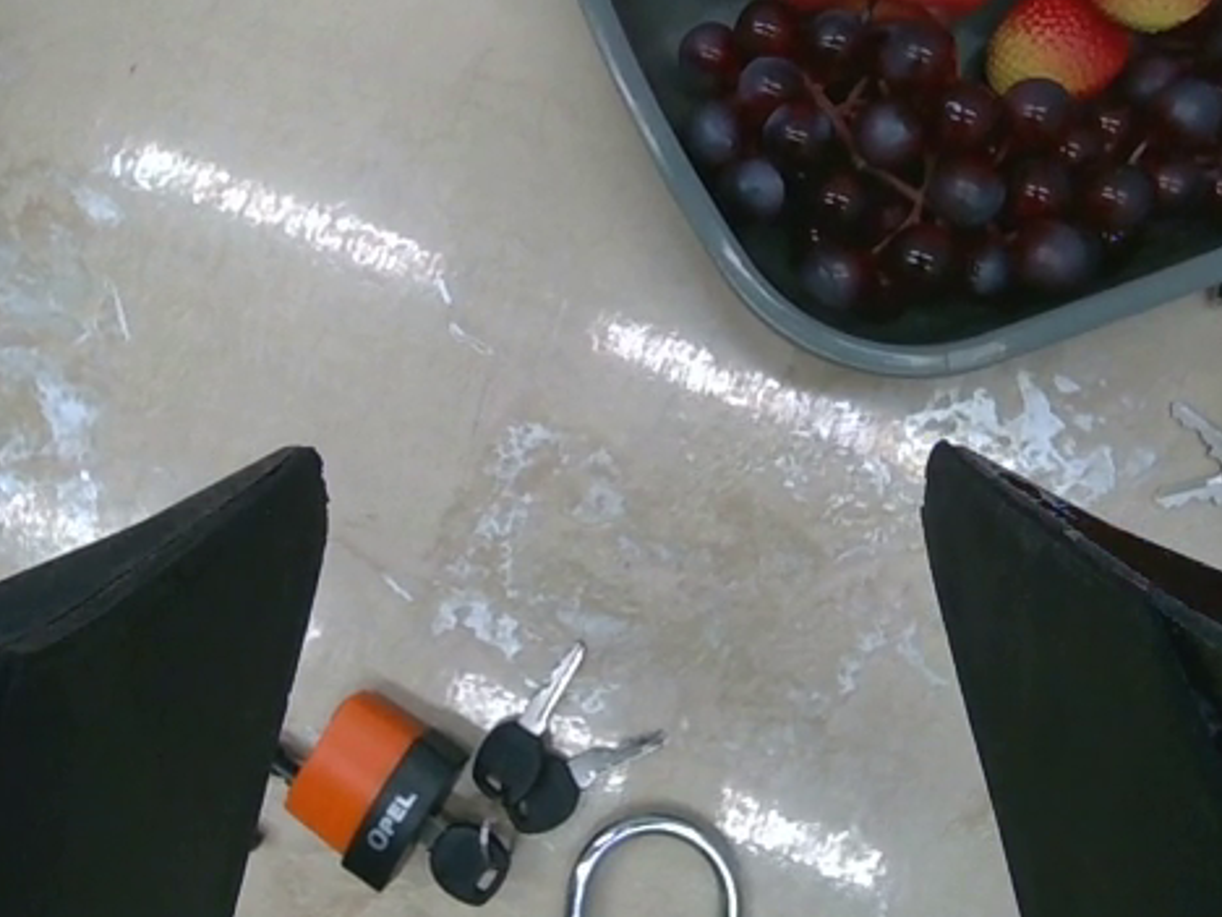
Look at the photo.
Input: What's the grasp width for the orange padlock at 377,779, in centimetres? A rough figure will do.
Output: Around 4 centimetres across.
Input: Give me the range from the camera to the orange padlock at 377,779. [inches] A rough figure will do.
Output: 12 inches from the camera.
